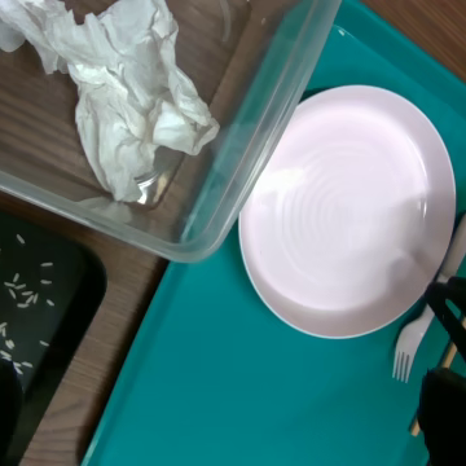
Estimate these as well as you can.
Check whether the white plate at 347,214 sits less than 0.6 m away from the jaw tips.
[A] Yes
[B] No
[A]

How much distance separates the camera from the white fork at 414,330?
[A] 1.700 m
[B] 3.681 m
[C] 0.363 m
[D] 0.785 m
[C]

My fingers vs the white fork at 414,330: how far apart, left to right?
[A] 0.167 m left
[B] 0.167 m right
[B]

